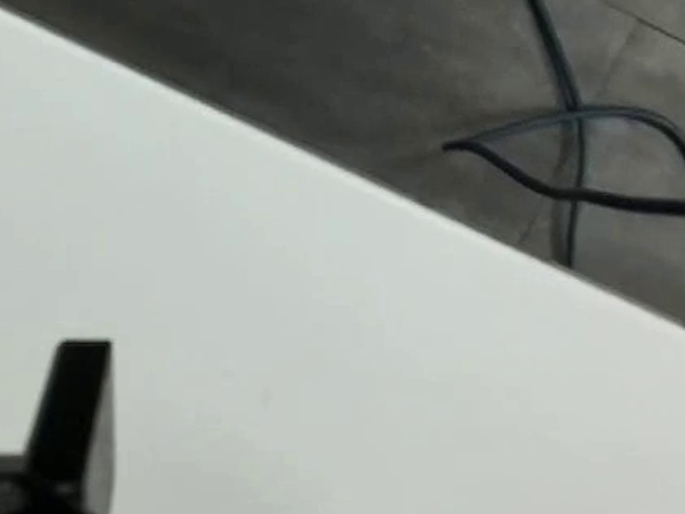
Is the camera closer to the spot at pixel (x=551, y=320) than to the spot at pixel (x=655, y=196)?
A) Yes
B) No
A

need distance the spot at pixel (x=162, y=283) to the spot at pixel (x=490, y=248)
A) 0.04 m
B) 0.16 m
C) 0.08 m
C

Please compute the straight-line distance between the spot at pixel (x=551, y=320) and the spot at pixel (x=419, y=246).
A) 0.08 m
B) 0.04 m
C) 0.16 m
B

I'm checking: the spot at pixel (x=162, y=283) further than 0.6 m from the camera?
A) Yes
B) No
B

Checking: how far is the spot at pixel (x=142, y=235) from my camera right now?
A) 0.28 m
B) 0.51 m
A

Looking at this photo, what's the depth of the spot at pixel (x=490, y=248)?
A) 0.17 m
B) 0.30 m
B

